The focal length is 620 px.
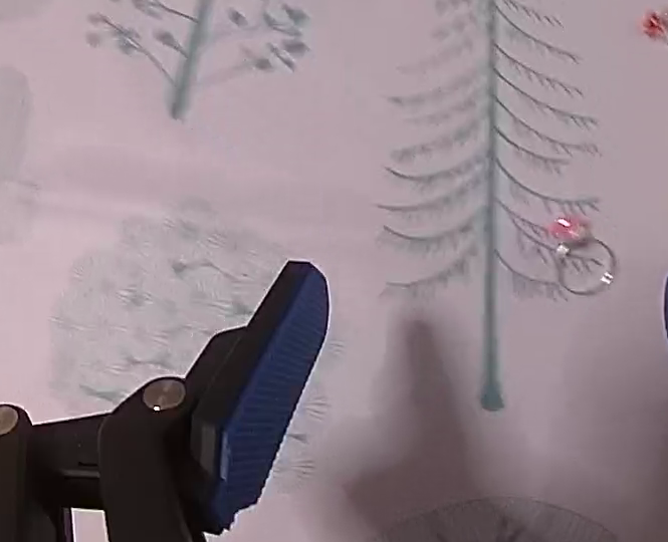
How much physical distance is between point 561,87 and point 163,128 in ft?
0.418

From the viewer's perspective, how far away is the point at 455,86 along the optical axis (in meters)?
0.181

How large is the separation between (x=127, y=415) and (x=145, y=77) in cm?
14.1

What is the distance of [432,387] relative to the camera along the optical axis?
16.2 centimetres

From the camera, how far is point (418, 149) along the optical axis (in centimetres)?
17.7

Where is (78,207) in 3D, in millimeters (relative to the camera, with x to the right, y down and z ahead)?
(-83, -15, 187)

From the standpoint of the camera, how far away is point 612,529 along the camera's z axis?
0.481ft

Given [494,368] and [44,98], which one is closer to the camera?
[494,368]

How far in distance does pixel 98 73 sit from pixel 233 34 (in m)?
0.051

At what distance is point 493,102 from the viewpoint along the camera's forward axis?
0.584ft

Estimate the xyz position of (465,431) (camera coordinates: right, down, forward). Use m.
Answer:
(0.032, 0.043, 0.158)

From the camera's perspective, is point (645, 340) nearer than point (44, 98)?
Yes

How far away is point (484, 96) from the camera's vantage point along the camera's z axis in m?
0.179

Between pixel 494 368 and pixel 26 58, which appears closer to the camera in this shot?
pixel 494 368

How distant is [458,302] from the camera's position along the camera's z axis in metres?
0.166

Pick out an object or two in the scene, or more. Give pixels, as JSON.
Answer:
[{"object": "small ring", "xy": [583, 259]}]

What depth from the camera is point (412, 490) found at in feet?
0.515

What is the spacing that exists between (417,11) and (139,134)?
0.330ft
